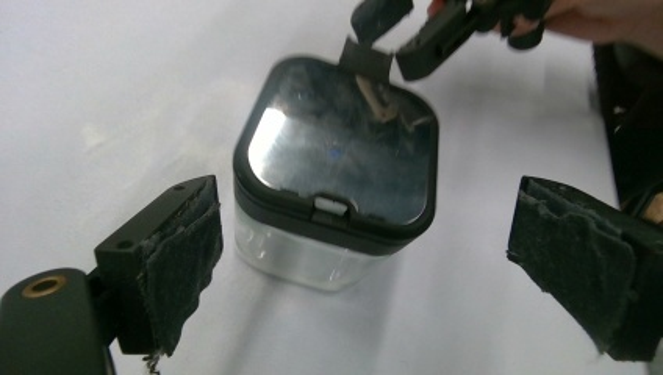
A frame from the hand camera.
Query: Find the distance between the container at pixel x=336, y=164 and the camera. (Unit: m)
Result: about 0.122 m
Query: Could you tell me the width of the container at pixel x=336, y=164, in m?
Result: about 0.074 m
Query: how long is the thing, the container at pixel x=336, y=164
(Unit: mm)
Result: about 107 mm
